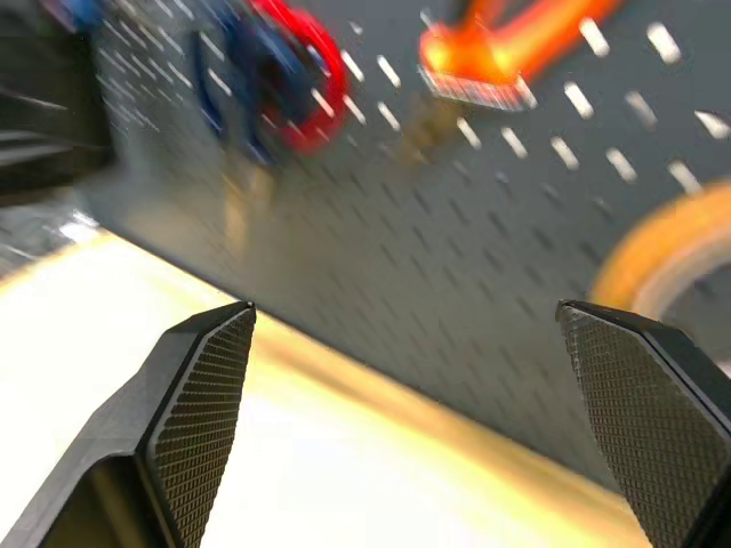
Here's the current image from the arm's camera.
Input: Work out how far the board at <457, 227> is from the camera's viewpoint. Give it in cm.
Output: 23.8 centimetres
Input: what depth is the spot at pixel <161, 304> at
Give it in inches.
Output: 17.6 inches
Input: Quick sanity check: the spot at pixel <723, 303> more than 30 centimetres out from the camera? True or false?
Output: False
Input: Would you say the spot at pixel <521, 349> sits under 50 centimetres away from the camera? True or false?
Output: True
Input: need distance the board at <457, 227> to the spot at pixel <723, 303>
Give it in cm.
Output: 11.7 centimetres
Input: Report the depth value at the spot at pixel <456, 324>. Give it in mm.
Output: 281 millimetres
